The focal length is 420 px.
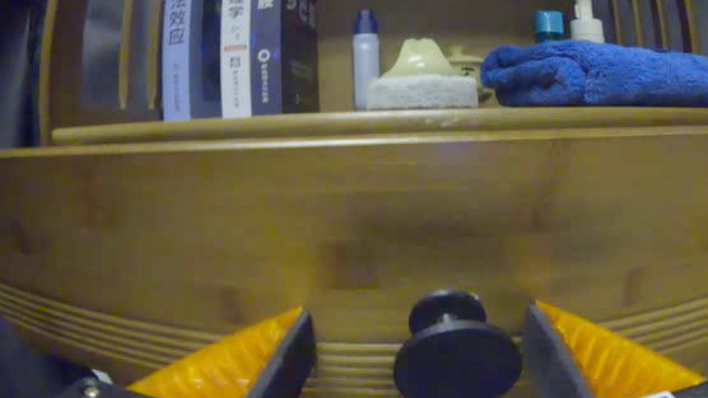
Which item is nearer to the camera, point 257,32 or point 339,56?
point 257,32

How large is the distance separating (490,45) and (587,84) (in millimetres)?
341

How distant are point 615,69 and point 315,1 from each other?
1.429 ft

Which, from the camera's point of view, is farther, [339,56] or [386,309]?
[339,56]

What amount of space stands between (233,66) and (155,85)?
8.6cm

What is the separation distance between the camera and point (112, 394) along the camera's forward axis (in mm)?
82

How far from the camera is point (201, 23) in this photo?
39.6 centimetres

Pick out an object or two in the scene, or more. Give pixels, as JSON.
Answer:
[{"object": "drawer", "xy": [408, 234]}]

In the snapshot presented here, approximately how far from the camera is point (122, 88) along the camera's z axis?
1.102 feet

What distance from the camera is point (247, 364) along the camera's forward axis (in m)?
0.118

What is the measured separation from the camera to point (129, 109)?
34.4 cm

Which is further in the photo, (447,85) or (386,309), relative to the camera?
(447,85)

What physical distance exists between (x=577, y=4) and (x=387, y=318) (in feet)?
1.629

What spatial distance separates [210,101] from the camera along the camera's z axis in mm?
425

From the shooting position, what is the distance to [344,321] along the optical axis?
0.173 m

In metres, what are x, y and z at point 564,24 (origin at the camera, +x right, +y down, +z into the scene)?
(0.275, -0.265, 0.457)

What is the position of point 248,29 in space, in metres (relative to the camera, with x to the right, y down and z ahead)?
(-0.115, -0.197, 0.392)

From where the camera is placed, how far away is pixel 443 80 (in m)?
0.238
